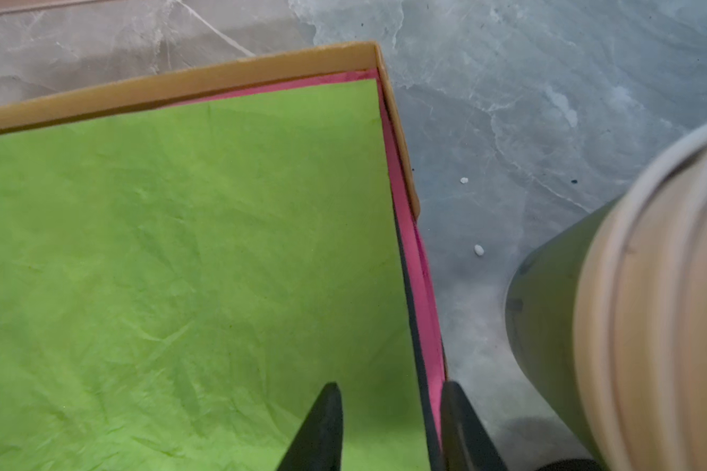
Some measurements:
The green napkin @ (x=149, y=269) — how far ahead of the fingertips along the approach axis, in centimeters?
4.5 cm.
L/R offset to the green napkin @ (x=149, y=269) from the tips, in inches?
Left by 3.6 in.
